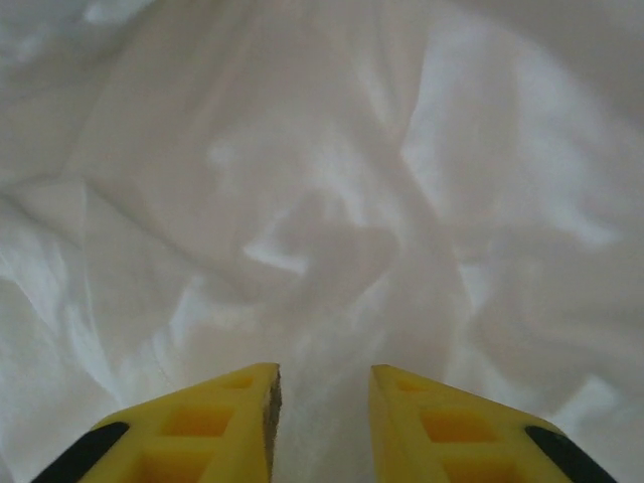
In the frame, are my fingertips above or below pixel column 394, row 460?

The fingertips appear above pixel column 394, row 460 in the frame.

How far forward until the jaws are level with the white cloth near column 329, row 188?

Still 76 mm.

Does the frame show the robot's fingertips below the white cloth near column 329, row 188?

Yes.

